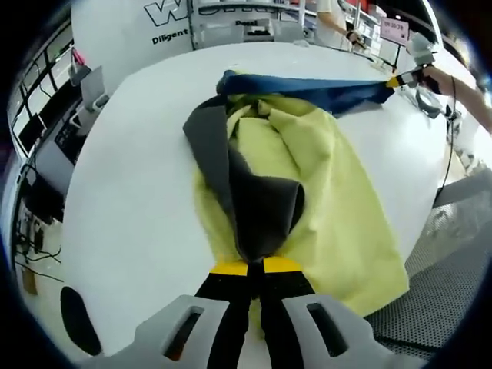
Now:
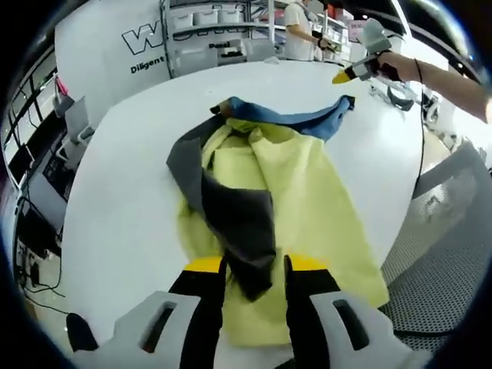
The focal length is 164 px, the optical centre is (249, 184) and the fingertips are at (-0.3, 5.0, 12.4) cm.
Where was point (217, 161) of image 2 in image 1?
[240, 131]
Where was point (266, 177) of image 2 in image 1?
[292, 157]
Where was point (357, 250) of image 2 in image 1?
[382, 242]
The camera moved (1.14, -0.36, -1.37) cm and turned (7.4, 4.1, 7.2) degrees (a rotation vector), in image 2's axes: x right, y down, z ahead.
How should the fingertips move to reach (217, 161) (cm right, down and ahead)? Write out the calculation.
Same point in image 1: (240, 131)
Lens distortion: small
Corrected for the turn = (240, 131) rotated by (-7.4, -4.1, -7.2) degrees = (224, 155)
Disparity in x = 224 - 217 = 7 px, too small to triangulate
Depth by eye: about 21.1 cm
Right of the camera: about -4.2 cm
Down from the camera: about -3.1 cm
Offset = (right, down, depth) - fingertips = (-4.2, -3.1, 21.1) - (-0.3, 5.0, 12.4) = (-3.9, -8.1, 8.7) cm
Between the fingers? no
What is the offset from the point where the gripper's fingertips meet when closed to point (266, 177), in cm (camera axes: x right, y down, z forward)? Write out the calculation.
Same point in image 1: (292, 157)
Lens distortion: too large to triangulate
Depth by eye: about 20.1 cm
Right of the camera = (x - centre x) * depth / focal length = (266 - 249) * 20.1 / 164 = 2.1 cm
Down from the camera = (y - centre y) * depth / focal length = (177 - 184) * 20.1 / 164 = -0.9 cm
Offset = (right, down, depth) - fingertips = (2.1, -0.9, 20.1) - (-0.3, 5.0, 12.4) = (2.4, -5.9, 7.7) cm
Between the fingers? no
